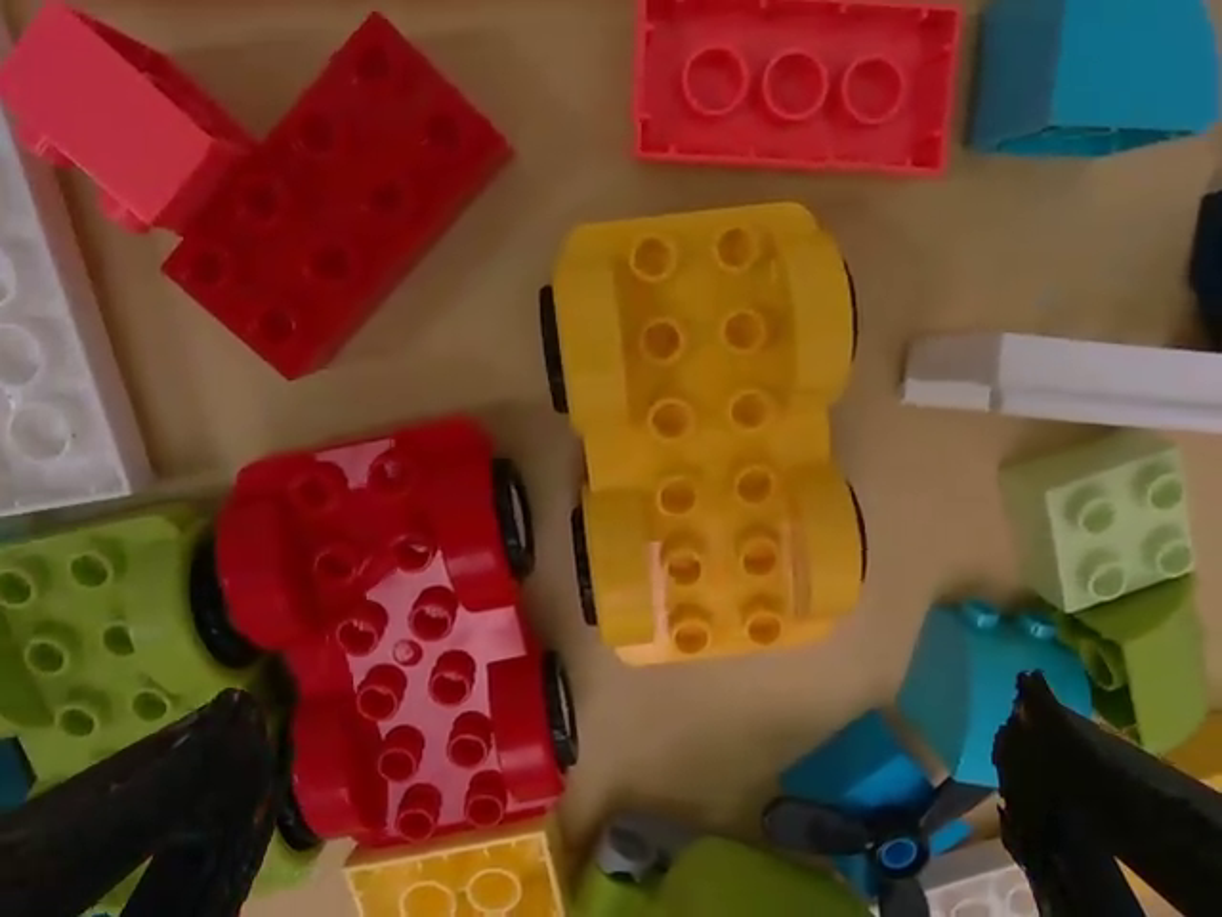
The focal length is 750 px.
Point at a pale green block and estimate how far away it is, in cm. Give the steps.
Location: (1104, 516)
Edge pixels: (1082, 448), (1125, 595)
Apparent size = √((1125 - 1082)² + (595 - 448)²) = 153 px
Physical size ≈ 3.5 cm
Depth = focal length · physical size / apparent size = 750 · 3.5 / 153 = 17.2 cm
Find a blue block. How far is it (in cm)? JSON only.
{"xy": [1100, 75], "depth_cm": 13.6}
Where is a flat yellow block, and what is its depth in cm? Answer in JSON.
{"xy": [459, 875], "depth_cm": 17.5}
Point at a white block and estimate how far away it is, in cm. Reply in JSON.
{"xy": [1089, 381], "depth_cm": 13.9}
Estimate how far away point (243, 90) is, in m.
0.155
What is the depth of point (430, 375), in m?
0.171
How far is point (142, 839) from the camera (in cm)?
7.1
